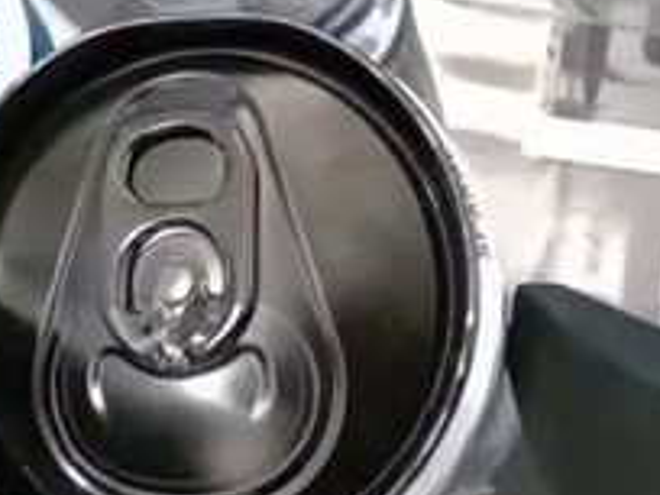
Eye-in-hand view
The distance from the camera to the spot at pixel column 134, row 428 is 106mm.
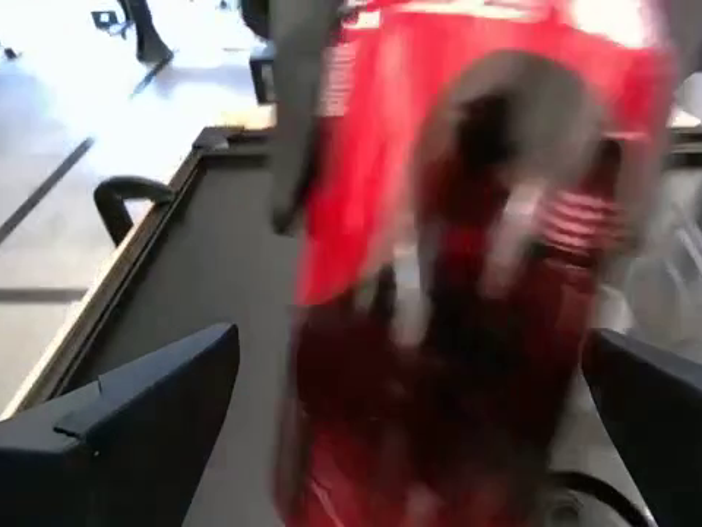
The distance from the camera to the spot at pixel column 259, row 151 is 743mm.
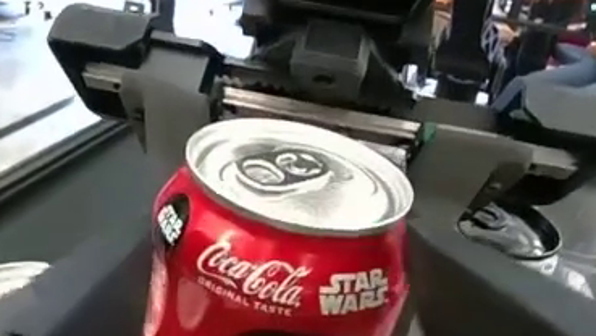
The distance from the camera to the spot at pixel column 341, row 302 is 105mm.
